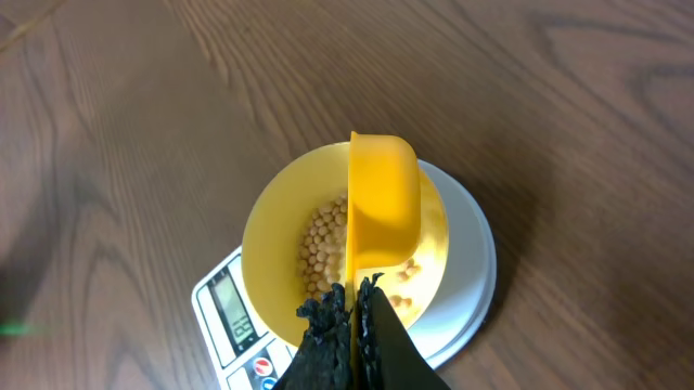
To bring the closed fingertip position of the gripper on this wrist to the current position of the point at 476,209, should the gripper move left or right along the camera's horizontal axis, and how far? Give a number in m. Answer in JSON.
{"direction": "right", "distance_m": 0.085}

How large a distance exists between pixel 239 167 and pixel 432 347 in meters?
0.243

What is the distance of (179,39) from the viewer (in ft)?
1.575

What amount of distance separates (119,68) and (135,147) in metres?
0.166

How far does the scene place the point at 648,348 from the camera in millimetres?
195

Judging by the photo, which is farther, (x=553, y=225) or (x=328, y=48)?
(x=328, y=48)

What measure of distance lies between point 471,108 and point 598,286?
0.517 feet

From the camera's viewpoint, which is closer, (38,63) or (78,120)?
(78,120)

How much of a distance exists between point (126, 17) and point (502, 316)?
2.177ft

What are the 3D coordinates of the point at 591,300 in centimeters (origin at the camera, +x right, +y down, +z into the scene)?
(15.1, 6.6, 21.3)

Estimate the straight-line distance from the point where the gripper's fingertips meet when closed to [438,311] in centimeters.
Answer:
12.5

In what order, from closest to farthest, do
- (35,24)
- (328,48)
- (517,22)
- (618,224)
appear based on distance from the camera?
(618,224) → (517,22) → (328,48) → (35,24)

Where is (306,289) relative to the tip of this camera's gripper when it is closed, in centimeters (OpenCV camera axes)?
(-2.4, 2.8, 13.3)

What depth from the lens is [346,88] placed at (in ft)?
1.133

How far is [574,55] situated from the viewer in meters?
0.280

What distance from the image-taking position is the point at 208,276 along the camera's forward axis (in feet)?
0.951

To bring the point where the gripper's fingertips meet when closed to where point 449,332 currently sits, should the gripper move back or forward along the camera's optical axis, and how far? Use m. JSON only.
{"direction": "forward", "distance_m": 0.104}

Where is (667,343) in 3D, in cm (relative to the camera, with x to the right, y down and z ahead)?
(18.0, 8.4, 19.4)

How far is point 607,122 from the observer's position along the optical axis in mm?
251

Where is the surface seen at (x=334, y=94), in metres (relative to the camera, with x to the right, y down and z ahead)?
(-0.009, -0.097, 0.347)

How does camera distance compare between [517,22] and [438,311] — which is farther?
[517,22]

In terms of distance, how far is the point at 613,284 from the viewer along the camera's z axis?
212 millimetres

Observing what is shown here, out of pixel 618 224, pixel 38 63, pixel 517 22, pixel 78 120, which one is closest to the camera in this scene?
pixel 618 224

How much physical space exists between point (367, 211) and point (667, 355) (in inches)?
7.66

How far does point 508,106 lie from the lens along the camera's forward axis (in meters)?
0.282

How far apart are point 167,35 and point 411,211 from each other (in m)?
0.502

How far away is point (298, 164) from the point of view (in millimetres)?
221
